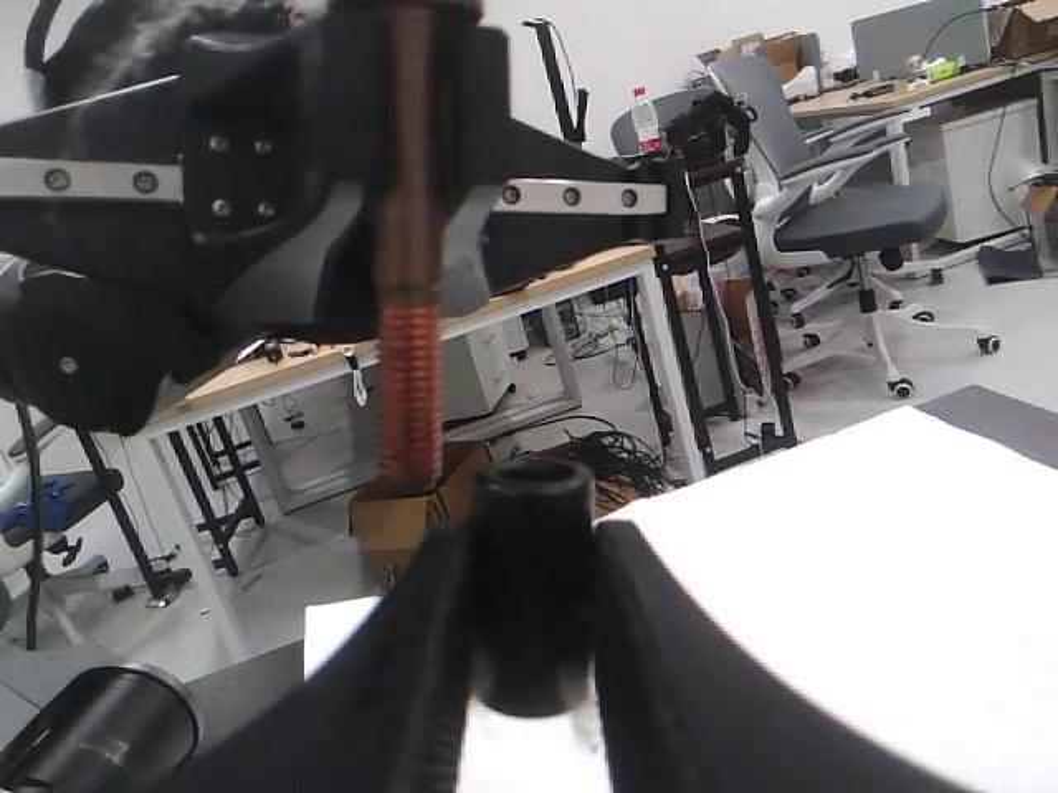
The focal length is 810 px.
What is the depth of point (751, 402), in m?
2.59
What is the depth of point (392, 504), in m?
2.03
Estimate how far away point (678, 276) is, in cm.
252.5
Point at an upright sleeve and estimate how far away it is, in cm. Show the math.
Position in the image: (529, 569)
Endpoints: (530, 458), (530, 717)
Apparent span = 717 - 458 = 259 px
Real span: about 3.5 cm
Distance from the camera = focal length * real span / apparent span = 810 * 3.5 / 259 = 10.9 cm
